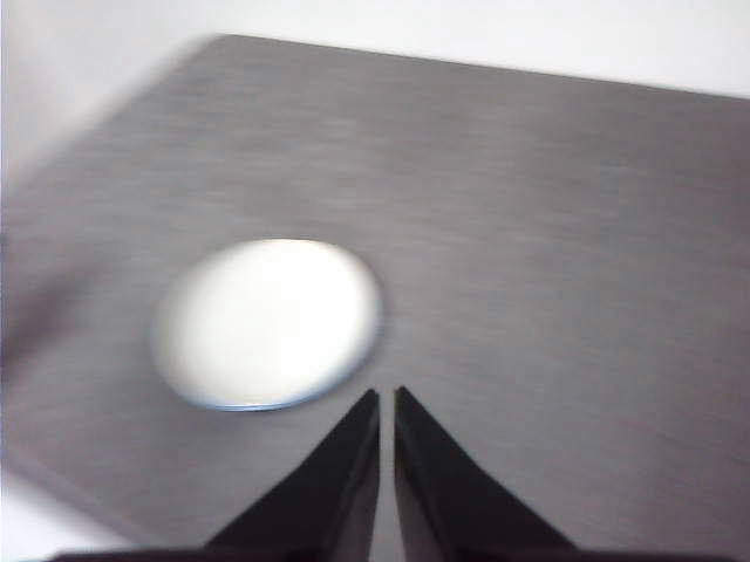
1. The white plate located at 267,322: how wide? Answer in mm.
255 millimeters
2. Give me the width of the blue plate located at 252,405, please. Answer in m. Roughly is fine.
0.26 meters
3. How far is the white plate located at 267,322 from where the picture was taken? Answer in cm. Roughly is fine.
56 centimeters
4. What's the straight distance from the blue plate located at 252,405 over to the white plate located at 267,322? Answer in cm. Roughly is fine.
10 centimeters
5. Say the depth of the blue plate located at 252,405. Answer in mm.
504 millimeters
